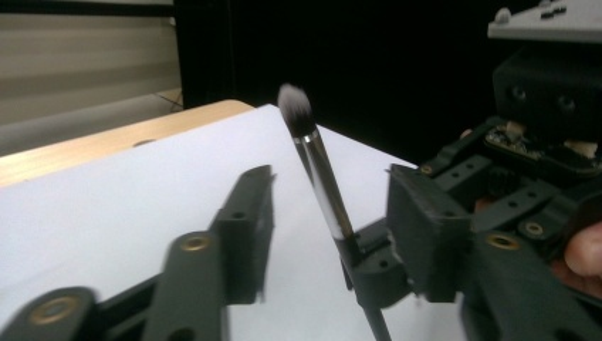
Prompt: What's nearer the camera in this picture, the brush ferrule at 323,186 or the point at 560,57?
Response: The brush ferrule at 323,186

Prompt: Given the point at 119,81 and the point at 345,118, return the one farther from the camera.
Response: The point at 119,81

Prompt: Depth of the point at 513,130 from the viewer?
Response: 15.5 cm

